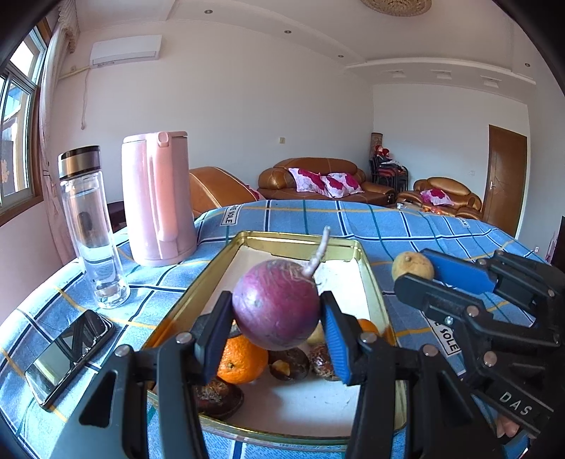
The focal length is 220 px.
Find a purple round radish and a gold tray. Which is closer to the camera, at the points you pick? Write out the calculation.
Purple round radish: at (275, 300), depth ≈ 9.4 cm
Gold tray: at (279, 244), depth ≈ 35.0 cm
Compare the depths: 9.4 < 35.0
Answer: purple round radish
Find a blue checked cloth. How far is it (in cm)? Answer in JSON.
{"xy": [385, 233], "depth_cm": 41.0}
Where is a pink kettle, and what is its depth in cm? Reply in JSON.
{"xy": [159, 219], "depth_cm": 26.5}
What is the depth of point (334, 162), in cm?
312.9
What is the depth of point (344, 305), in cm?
24.9
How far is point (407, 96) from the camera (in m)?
3.02
